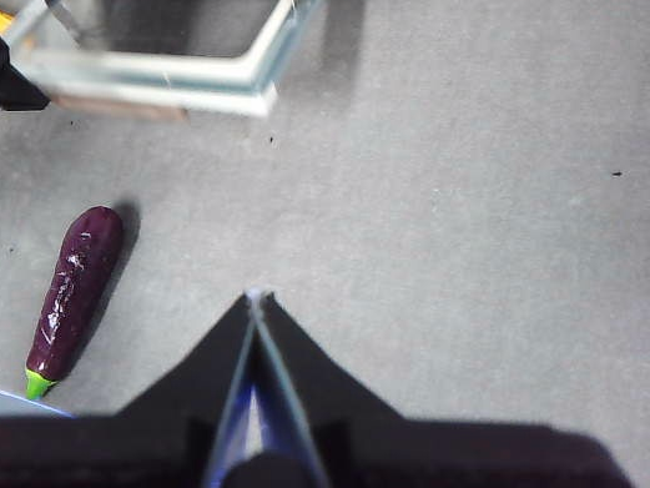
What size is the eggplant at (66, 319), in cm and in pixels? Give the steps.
Actual span ≈ 16.4 cm
Edges: (41, 395), (104, 208)
Apparent span = √((104 − 41)² + (395 − 208)²) = 197 px
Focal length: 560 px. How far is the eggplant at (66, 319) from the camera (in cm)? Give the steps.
Depth = focal length × actual span / apparent span = 560 × 16.4 / 197 = 46.6 cm
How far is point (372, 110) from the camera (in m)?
0.445
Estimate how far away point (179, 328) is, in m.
0.456
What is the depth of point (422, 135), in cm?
42.5
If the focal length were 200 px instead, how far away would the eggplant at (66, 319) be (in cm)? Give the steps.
Depth = focal length × actual span / apparent span = 200 × 16.4 / 197 = 16.6 cm
